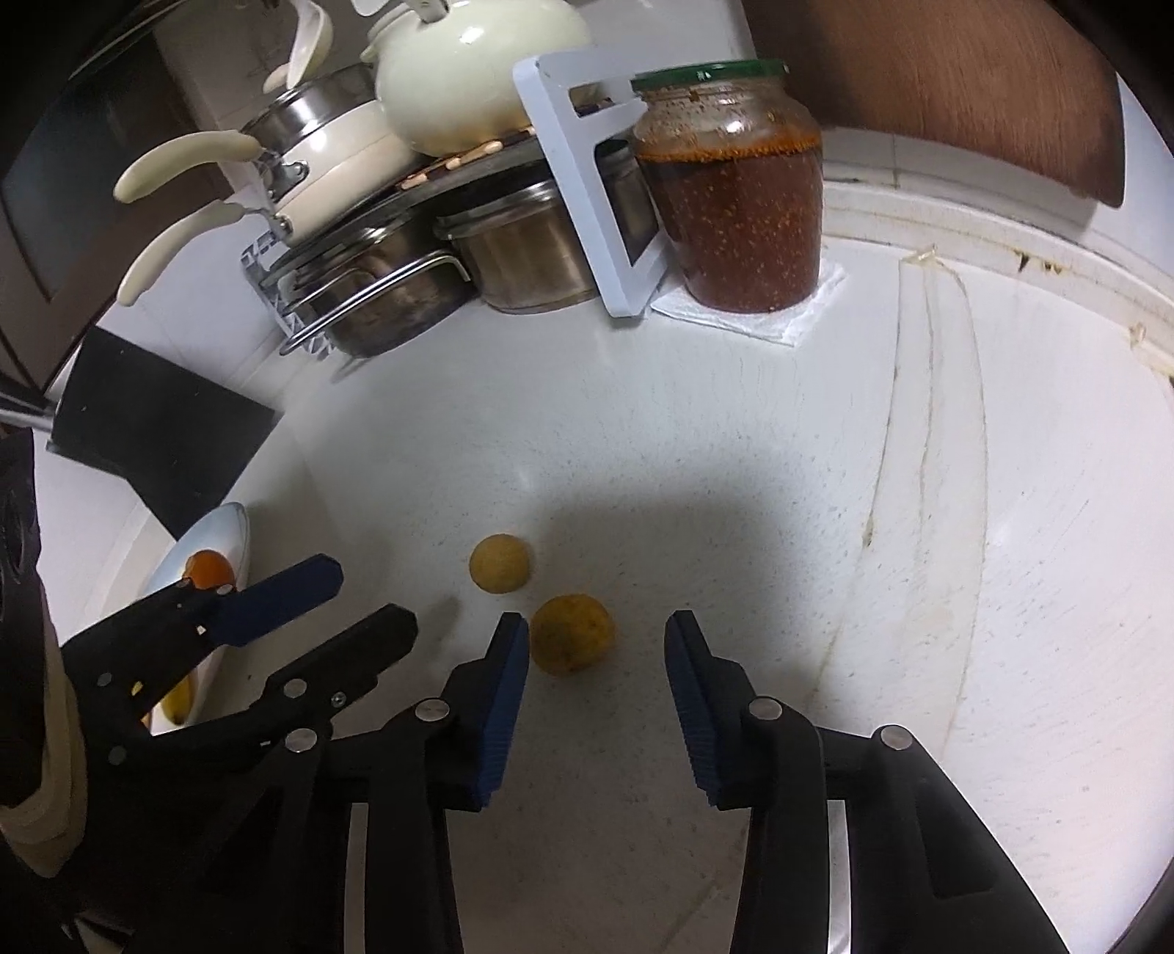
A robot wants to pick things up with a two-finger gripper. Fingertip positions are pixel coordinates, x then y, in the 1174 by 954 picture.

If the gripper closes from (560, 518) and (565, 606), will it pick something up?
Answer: No

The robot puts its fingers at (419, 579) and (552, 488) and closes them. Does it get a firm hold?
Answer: No

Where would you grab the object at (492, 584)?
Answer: [[486, 611], [524, 534]]

